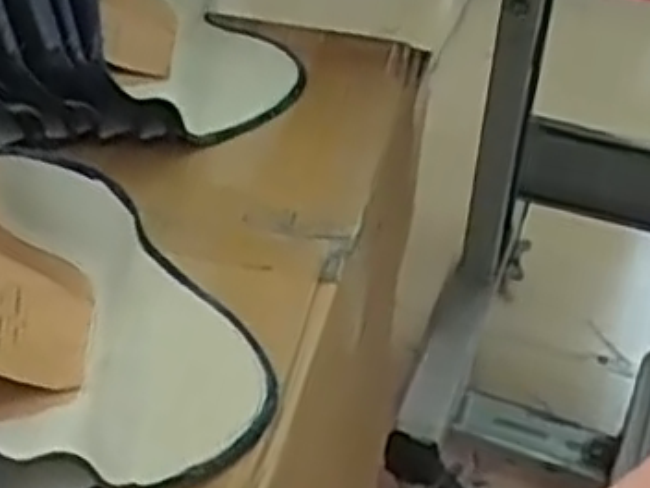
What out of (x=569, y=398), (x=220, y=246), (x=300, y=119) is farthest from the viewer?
(x=569, y=398)

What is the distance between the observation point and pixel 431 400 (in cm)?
129.2

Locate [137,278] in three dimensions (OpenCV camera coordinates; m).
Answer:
(-0.103, 0.019, 0.596)

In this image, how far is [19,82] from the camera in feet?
2.329

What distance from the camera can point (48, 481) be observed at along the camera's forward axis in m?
0.510

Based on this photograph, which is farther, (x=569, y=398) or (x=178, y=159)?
(x=569, y=398)

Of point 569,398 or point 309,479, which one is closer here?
point 309,479

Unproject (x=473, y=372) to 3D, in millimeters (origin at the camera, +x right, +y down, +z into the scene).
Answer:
(171, 148, 1316)

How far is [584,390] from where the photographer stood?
139.5cm

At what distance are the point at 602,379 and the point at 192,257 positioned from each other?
858 millimetres

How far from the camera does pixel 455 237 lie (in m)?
1.505

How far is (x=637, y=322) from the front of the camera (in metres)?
1.561

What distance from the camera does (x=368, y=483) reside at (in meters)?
1.270

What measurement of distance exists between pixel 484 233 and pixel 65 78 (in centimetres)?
68.6

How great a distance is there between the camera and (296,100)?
794mm

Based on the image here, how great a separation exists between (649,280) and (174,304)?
3.450 feet

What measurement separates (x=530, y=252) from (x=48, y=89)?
916 millimetres

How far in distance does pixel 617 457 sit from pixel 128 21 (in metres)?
0.726

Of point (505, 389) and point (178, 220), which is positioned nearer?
point (178, 220)

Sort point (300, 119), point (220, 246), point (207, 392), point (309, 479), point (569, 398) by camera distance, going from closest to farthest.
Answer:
point (207, 392)
point (220, 246)
point (300, 119)
point (309, 479)
point (569, 398)

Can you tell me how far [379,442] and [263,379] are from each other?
2.340ft

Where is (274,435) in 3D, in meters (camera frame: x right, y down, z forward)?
(-0.027, 0.098, 0.573)

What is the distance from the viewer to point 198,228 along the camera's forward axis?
0.706 meters
